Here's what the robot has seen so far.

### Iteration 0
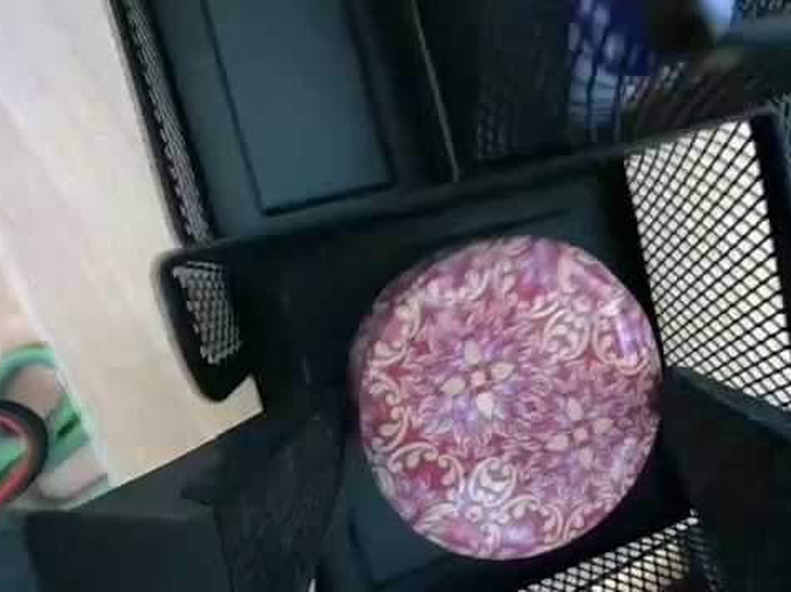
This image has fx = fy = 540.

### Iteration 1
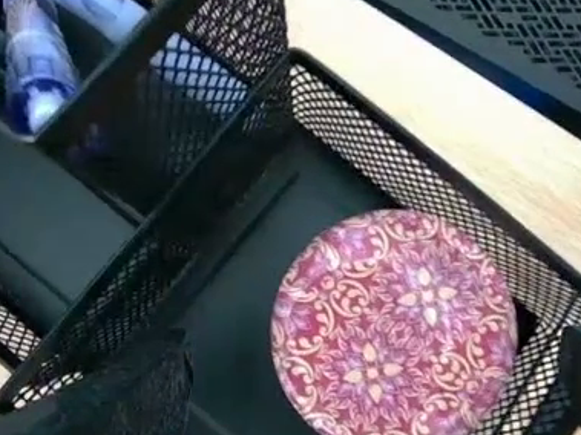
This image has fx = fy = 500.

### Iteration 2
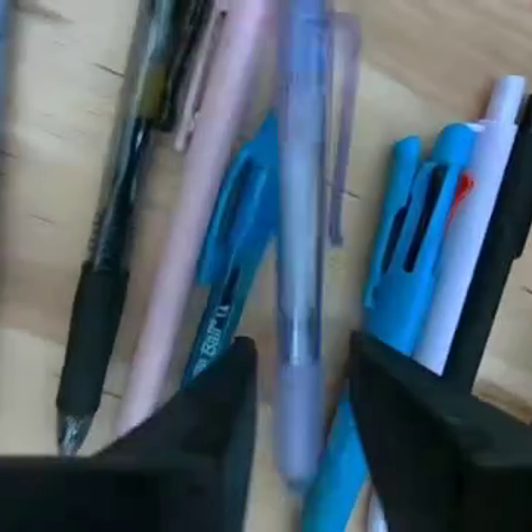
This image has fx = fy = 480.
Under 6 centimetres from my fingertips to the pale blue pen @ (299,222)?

yes


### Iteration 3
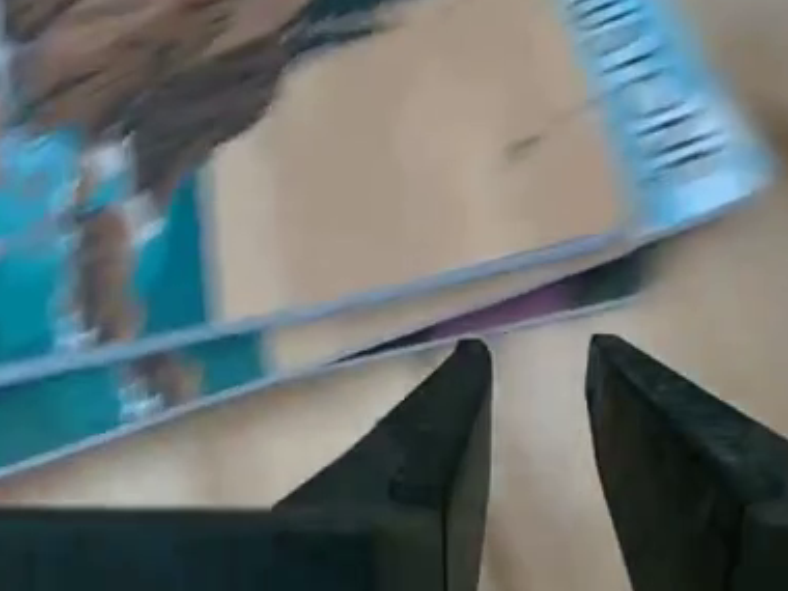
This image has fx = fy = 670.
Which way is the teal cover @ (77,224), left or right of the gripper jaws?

left

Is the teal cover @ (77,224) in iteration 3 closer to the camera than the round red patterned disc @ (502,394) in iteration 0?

no

